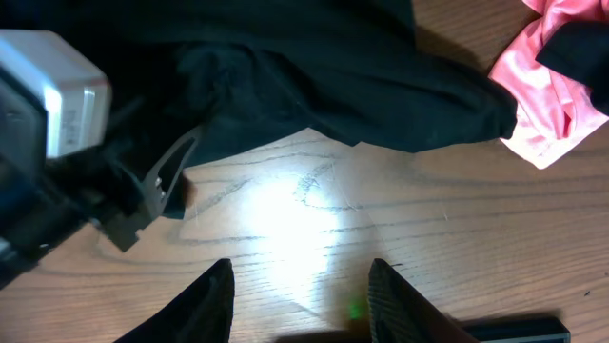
Comparing the pink garment at pixel x=557, y=114 and the black fabric at pixel x=278, y=67, the object at the smaller distance from the gripper's fingertips is the black fabric.
Toward the black garment at pixel x=574, y=53, the pink garment at pixel x=557, y=114 must move in the image in this vertical direction: up.
to line up with the gripper, the black garment at pixel x=574, y=53 should go in the frame to the left.
